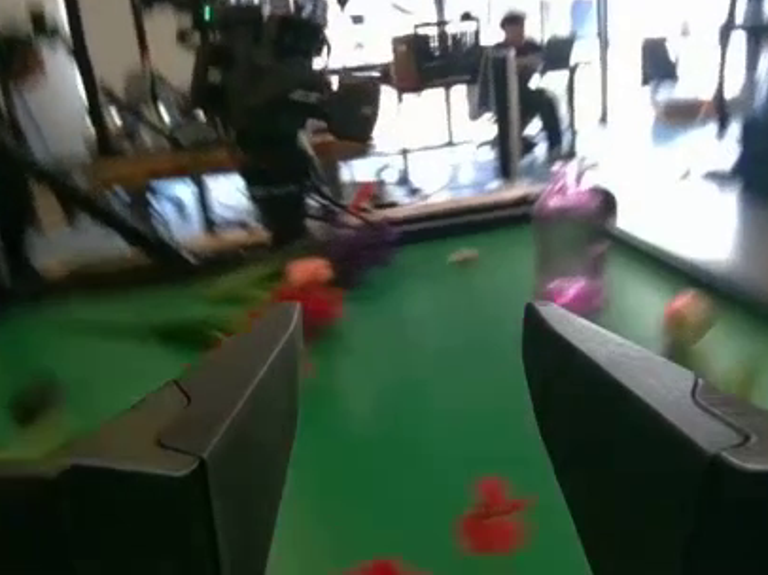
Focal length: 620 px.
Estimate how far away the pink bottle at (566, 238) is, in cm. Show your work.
Physical span ≈ 6.3 cm
Edges: (534, 234), (607, 244)
Span in pixels = √((607 - 534)² + (244 - 234)²) = 74 px
Depth = focal length · physical span / span in pixels = 620 · 6.3 / 74 = 52.8 cm
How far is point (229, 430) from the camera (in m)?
0.063
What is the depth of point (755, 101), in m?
3.598
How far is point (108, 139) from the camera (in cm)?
202.4
